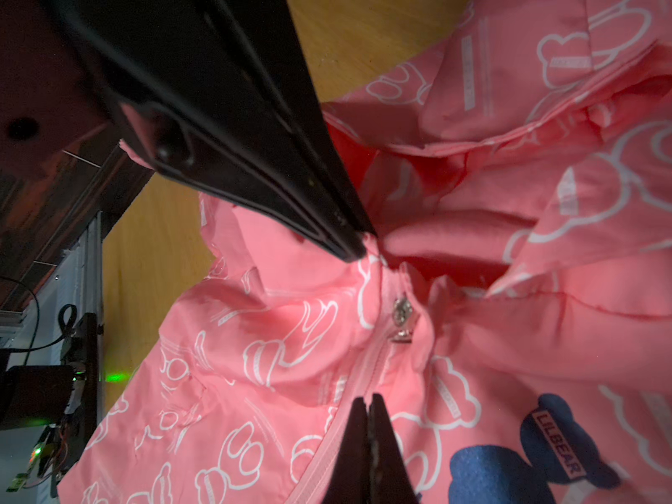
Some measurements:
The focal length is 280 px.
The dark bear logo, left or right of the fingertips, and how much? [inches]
right: 2.1
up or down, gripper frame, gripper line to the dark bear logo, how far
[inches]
down: 1.4
